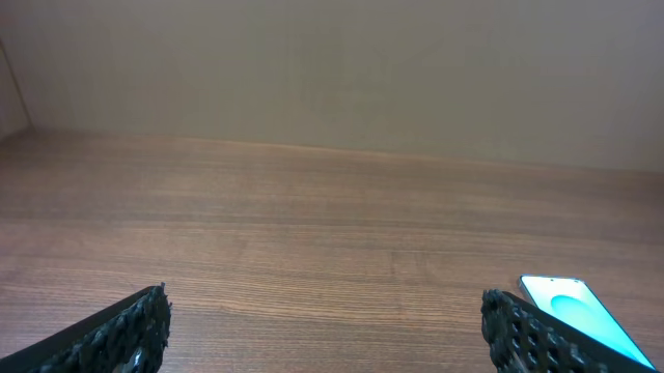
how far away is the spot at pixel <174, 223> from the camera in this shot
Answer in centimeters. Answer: 40.5
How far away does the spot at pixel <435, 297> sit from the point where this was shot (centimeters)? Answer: 33.3
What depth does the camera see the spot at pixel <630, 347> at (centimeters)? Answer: 28.9
